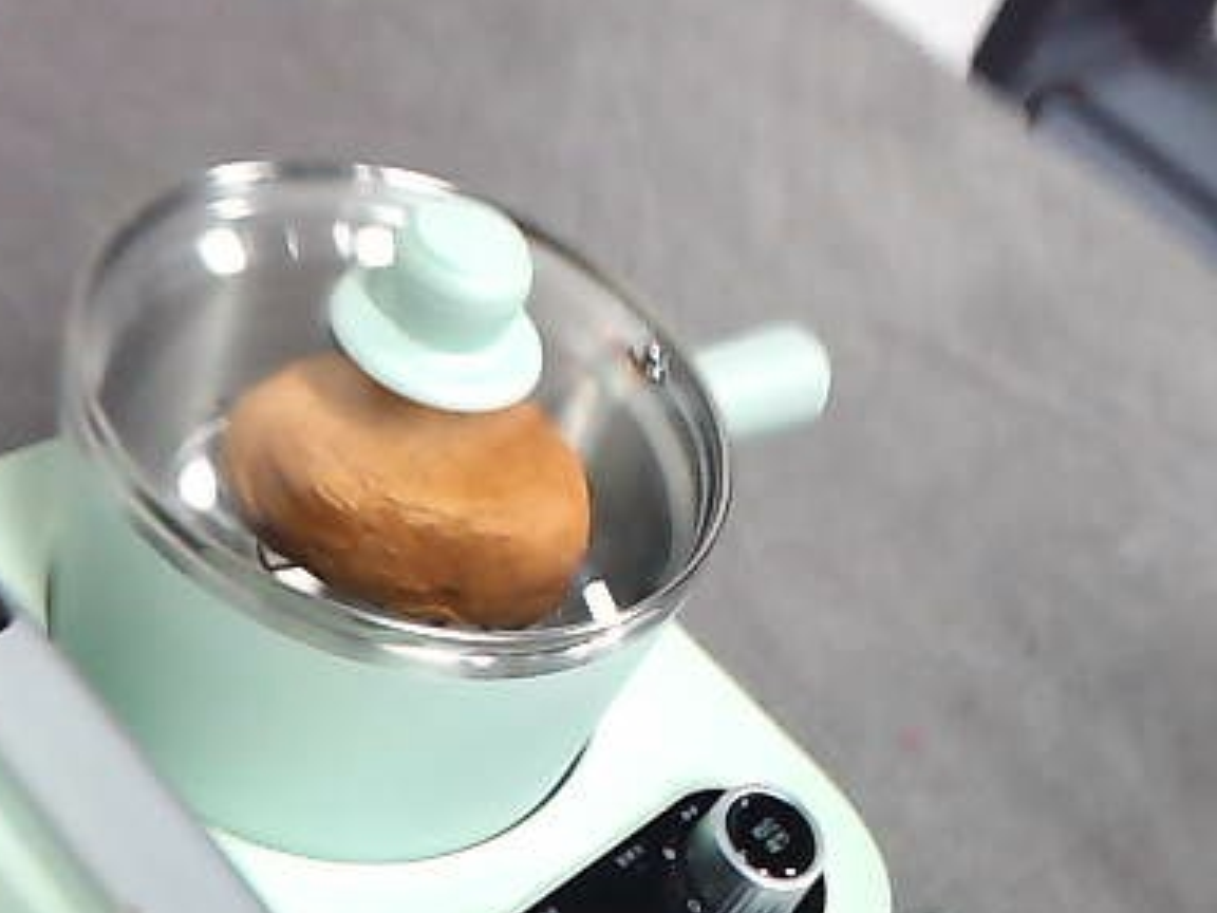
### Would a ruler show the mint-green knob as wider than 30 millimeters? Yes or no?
yes

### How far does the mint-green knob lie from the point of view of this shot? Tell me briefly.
Roughly 313 millimeters.

